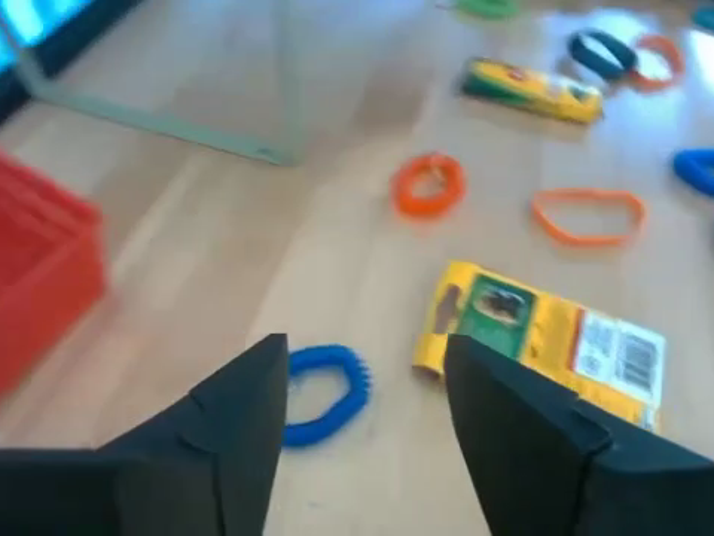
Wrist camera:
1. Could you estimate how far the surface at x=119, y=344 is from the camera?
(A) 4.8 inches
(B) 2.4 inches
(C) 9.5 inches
(C) 9.5 inches
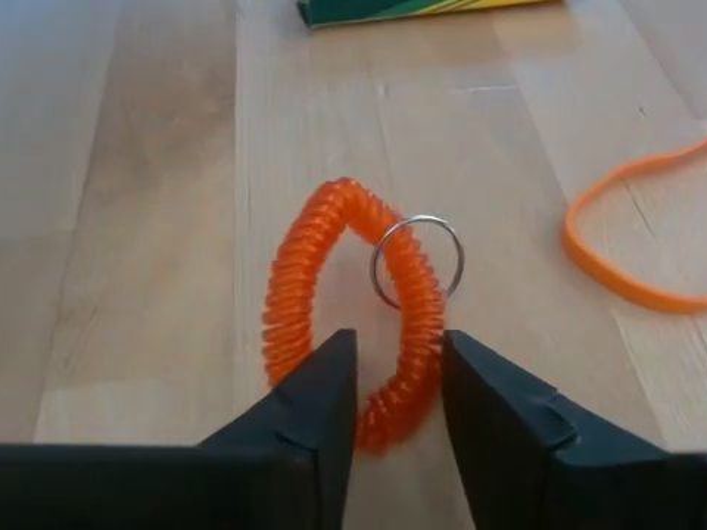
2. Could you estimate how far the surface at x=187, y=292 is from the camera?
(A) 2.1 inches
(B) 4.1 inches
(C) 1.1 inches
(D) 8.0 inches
(B) 4.1 inches
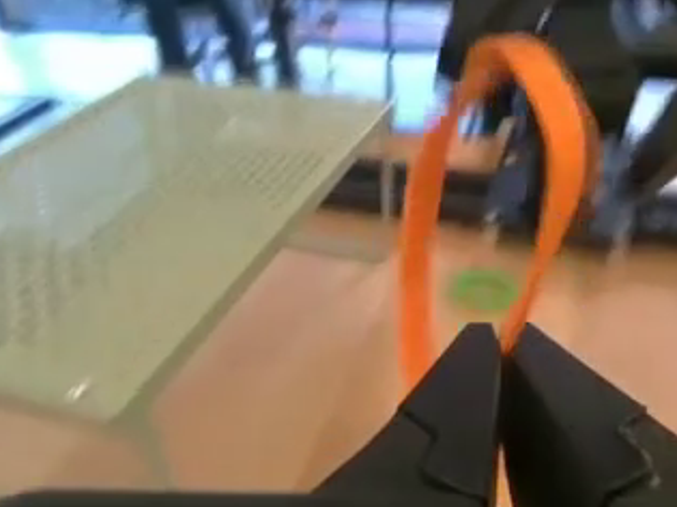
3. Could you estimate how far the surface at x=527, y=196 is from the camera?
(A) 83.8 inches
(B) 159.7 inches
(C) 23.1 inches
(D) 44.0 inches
(C) 23.1 inches
